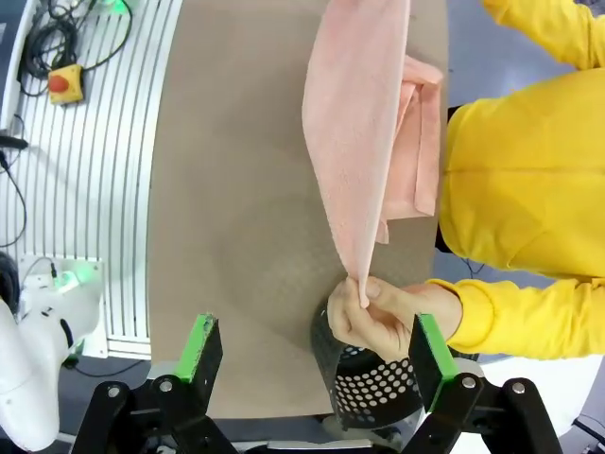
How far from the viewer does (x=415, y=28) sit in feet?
2.151

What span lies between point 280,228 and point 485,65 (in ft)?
6.198

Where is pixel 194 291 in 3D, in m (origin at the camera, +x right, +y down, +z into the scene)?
(-0.206, 0.110, 0.613)

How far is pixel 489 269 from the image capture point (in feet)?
6.353

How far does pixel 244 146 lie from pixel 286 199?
126 millimetres

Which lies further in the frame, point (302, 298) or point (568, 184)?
point (302, 298)

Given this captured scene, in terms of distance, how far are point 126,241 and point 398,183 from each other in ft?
1.991

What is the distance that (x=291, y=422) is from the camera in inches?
65.82

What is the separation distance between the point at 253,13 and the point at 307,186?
1.198 feet

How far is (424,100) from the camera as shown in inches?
26.80

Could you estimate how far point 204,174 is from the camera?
0.592 m

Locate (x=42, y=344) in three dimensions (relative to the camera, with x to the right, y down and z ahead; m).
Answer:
(-0.448, 0.191, 0.439)

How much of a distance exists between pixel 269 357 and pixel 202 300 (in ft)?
0.598

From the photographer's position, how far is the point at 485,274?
6.351 feet

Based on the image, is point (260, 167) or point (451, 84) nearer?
point (260, 167)

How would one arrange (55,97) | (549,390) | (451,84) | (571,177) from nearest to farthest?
(571,177) < (55,97) < (549,390) < (451,84)

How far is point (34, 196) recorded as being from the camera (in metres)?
0.623

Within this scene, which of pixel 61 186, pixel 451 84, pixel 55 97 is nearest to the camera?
pixel 55 97

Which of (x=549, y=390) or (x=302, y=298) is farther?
(x=549, y=390)

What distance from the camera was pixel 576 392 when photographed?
1074 millimetres

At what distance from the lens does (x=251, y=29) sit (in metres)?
0.573

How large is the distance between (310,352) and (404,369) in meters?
0.199

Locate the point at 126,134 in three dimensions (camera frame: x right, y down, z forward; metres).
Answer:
(-0.394, -0.218, 0.666)
